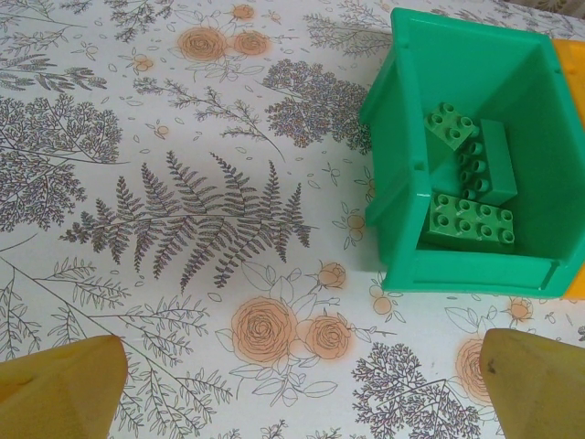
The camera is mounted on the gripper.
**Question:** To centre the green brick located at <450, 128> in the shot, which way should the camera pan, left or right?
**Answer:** right

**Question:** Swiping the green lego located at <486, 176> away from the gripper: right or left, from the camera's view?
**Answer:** right

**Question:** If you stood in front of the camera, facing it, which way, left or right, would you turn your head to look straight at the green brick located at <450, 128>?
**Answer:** left

